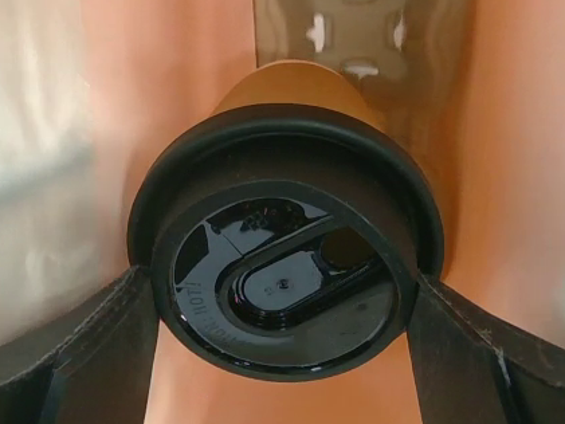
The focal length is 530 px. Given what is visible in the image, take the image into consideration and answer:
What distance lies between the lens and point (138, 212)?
5.40 inches

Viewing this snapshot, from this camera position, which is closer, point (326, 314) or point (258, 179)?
point (258, 179)

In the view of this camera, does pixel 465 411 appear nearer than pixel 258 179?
Yes

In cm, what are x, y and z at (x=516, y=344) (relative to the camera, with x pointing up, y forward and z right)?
(-2.3, 9.0, 4.1)

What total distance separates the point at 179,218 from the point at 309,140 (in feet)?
0.12

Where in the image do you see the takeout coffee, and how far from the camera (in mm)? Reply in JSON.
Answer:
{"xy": [291, 281], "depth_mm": 140}

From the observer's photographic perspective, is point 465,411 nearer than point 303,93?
Yes

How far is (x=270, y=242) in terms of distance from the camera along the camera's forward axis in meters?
0.13

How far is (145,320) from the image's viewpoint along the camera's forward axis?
0.13 meters

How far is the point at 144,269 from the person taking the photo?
14.2 cm

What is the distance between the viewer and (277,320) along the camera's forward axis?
14.6 cm

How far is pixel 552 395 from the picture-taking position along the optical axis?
6.6 cm

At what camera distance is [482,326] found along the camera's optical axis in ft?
0.32

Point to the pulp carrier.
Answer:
[364, 0]

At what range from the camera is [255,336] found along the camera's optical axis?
14.5cm

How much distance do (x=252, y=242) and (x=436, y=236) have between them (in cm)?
4.8

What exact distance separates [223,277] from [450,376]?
0.201 feet

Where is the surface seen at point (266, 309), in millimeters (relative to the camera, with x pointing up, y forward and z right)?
(-27, 145, -4)
